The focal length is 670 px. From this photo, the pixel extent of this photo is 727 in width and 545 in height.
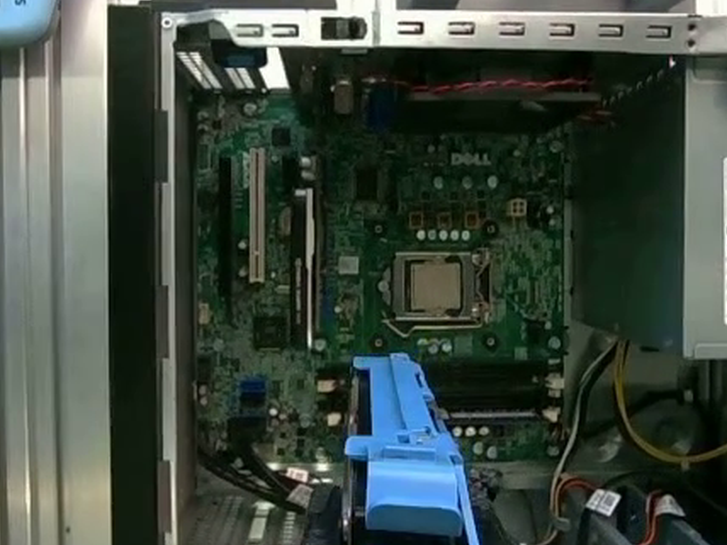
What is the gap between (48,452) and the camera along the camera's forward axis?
0.457 m

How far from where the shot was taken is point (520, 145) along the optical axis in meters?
0.445

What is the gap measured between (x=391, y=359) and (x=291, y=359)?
0.650 ft

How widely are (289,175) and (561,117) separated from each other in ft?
0.570

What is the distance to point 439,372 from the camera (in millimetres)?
444

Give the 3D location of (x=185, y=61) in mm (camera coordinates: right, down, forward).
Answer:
(-95, -112, 354)

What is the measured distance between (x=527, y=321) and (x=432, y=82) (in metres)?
0.205

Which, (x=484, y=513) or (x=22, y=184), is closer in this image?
(x=484, y=513)

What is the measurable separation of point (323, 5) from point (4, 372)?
32.8 cm

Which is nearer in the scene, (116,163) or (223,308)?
(116,163)

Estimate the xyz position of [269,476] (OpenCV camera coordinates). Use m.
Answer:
(-0.054, 0.116, 0.386)

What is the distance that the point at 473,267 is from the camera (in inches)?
17.46

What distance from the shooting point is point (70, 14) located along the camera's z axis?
1.452 ft

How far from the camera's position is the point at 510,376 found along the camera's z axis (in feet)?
1.465

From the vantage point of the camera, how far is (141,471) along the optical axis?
0.287 meters

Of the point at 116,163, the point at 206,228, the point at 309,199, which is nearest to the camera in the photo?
the point at 116,163

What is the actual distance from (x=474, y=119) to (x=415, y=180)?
0.096 meters

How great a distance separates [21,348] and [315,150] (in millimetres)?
240

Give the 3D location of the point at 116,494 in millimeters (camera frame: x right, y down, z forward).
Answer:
(-105, 94, 286)

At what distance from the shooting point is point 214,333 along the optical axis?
43.9cm

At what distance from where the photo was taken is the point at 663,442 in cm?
46.4

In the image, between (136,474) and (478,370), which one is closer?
(136,474)

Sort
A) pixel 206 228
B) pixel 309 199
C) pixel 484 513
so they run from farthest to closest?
pixel 206 228 > pixel 309 199 > pixel 484 513
